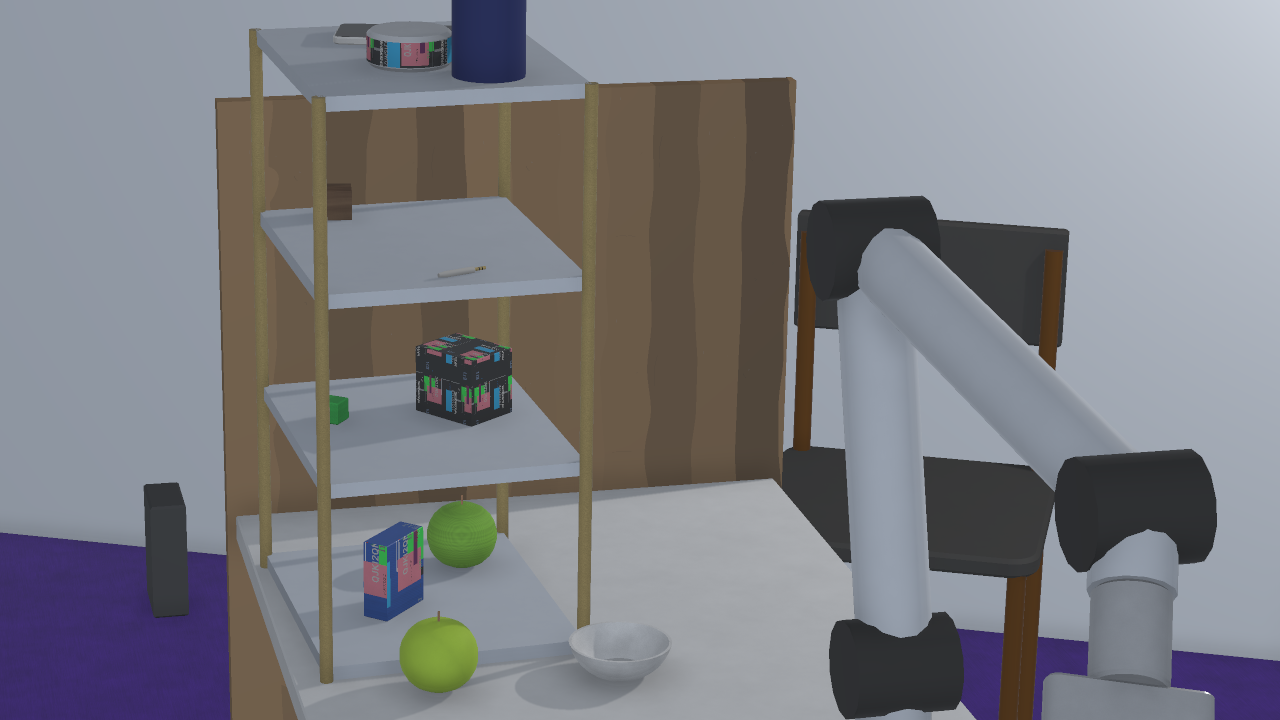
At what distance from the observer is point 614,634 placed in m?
3.063

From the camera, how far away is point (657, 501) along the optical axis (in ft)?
11.472

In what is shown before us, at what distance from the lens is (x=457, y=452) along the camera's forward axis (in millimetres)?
3027

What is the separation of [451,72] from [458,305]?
1.768ft

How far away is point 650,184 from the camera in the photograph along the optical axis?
3.426 m

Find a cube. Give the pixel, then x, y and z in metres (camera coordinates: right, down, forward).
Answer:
(339,201), at (-0.314, -0.166, 3.122)

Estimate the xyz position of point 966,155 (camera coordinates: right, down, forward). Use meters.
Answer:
(0.547, -0.343, 5.002)

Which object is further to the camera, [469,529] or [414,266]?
[469,529]

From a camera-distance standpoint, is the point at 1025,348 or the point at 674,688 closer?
the point at 1025,348

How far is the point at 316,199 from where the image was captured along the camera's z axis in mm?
2833

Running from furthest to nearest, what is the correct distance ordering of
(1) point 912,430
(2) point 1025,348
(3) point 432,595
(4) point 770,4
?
(4) point 770,4
(3) point 432,595
(1) point 912,430
(2) point 1025,348

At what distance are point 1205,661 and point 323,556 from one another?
256.8 centimetres

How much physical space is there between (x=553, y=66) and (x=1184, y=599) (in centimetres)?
252.7

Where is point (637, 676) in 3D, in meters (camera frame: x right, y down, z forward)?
(-0.002, 0.317, 2.990)

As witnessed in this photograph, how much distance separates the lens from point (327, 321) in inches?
113.15

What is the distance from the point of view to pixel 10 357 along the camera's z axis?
5.493 metres

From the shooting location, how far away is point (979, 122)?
498.0 centimetres

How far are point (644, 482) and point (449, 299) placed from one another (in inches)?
27.07

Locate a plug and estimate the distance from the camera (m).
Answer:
(460, 271), 2.939 m
